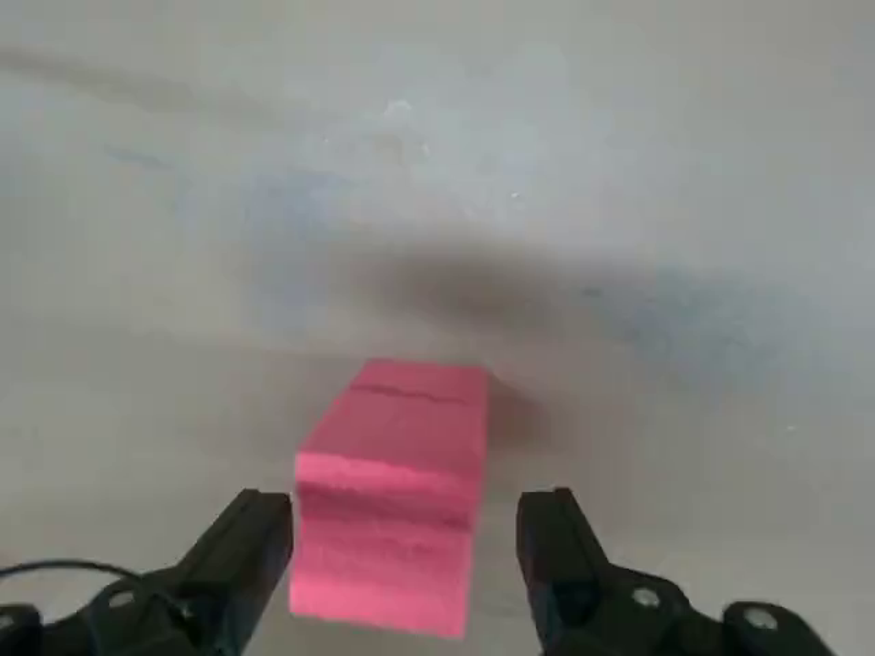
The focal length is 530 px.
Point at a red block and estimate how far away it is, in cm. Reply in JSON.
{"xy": [390, 465], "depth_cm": 15.9}
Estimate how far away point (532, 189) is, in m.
0.257
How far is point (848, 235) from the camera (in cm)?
25.2
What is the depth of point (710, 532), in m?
0.291
